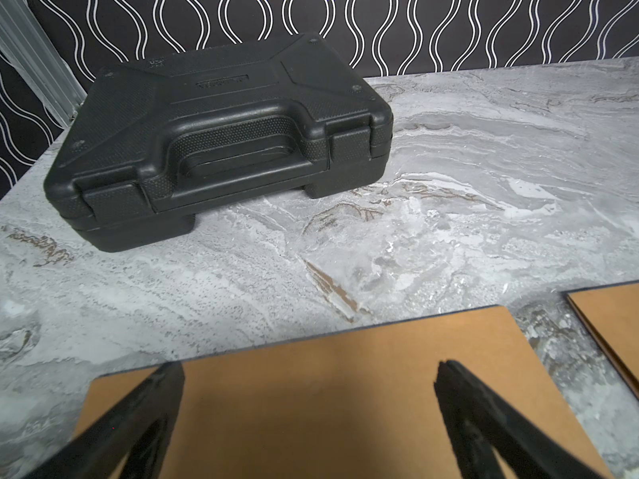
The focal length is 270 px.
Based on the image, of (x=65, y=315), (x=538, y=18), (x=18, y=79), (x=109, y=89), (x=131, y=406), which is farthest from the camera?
(x=538, y=18)

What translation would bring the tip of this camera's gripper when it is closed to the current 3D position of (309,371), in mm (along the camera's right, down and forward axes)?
(-3, 19, 49)

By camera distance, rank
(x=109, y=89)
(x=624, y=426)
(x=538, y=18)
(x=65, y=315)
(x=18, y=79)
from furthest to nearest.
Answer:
(x=538, y=18) > (x=18, y=79) > (x=109, y=89) > (x=65, y=315) > (x=624, y=426)

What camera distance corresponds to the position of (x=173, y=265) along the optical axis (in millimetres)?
187

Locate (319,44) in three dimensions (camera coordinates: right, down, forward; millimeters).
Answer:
(0, -185, 262)

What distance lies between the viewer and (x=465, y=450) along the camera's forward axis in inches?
3.39

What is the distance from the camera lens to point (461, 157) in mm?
251

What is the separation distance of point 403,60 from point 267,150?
287mm

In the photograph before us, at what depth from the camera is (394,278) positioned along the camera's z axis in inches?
7.07

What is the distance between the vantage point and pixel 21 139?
30.0cm

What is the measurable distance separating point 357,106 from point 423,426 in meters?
0.18

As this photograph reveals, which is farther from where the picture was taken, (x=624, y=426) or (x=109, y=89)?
(x=109, y=89)

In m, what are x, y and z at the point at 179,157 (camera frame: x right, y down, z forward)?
(-0.097, -0.053, 0.181)

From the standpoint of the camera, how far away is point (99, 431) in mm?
66

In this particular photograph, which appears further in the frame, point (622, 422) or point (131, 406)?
point (622, 422)

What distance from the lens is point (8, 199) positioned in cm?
23.4

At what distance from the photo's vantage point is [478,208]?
0.701 ft

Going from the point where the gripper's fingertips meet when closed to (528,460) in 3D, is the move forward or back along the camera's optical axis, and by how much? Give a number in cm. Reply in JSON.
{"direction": "back", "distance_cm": 3.5}

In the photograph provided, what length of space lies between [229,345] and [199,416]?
3.3 centimetres

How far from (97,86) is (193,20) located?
174 mm

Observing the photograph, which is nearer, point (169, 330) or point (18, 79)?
point (169, 330)

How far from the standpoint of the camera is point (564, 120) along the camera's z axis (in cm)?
28.4

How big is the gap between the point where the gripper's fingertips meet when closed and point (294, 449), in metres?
0.05

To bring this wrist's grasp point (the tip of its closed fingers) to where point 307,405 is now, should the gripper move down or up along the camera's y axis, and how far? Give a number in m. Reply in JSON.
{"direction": "down", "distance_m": 0.032}

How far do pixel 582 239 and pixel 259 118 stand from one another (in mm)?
245

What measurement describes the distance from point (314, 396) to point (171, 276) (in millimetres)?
119

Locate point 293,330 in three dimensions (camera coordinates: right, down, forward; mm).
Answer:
(-16, 50, 161)
